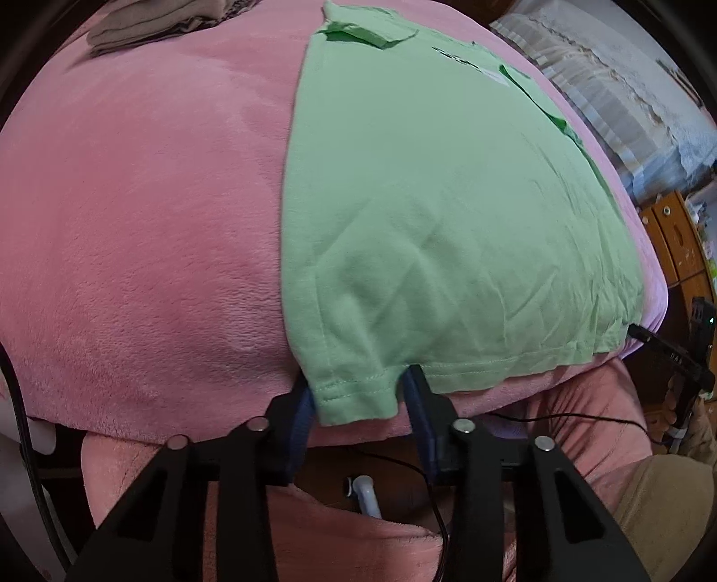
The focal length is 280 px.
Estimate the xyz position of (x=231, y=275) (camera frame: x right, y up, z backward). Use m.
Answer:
(-0.047, 0.011, -0.093)

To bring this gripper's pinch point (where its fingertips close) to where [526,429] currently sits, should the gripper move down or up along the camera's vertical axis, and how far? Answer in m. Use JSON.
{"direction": "down", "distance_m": 0.161}

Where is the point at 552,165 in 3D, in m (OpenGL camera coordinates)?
(0.199, 0.141, -0.202)

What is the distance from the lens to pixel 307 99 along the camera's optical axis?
12.8 centimetres

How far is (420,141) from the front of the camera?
5.47 inches

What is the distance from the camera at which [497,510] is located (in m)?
0.043

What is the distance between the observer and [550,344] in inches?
5.77

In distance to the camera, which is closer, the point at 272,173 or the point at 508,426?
the point at 272,173

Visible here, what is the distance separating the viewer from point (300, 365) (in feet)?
0.321

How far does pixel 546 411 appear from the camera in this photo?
12.32 inches

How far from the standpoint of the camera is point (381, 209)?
0.114m

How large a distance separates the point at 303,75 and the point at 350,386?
0.640 feet

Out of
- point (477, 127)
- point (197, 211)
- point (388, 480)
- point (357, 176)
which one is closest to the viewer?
point (197, 211)

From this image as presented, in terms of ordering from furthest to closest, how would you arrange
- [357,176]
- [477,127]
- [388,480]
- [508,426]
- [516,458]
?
1. [388,480]
2. [508,426]
3. [477,127]
4. [357,176]
5. [516,458]

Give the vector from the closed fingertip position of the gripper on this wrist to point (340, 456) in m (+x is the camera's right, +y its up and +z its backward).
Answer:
(-0.041, -0.322, -0.437)

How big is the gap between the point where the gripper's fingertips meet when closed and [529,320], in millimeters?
99

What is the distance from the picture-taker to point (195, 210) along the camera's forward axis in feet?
0.309

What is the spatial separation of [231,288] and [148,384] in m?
0.056

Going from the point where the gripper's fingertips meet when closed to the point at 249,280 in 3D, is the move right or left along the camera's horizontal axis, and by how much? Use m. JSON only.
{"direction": "left", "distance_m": 0.039}

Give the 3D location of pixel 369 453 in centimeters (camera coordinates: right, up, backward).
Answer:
(2.6, -35.7, -58.6)

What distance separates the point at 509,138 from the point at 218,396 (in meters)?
0.278

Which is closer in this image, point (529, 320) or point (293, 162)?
point (293, 162)

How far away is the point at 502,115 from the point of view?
202 mm

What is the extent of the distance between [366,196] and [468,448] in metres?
0.104

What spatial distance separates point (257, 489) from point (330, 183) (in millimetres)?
115

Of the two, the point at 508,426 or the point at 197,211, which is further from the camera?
the point at 508,426

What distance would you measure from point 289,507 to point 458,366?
0.130 m
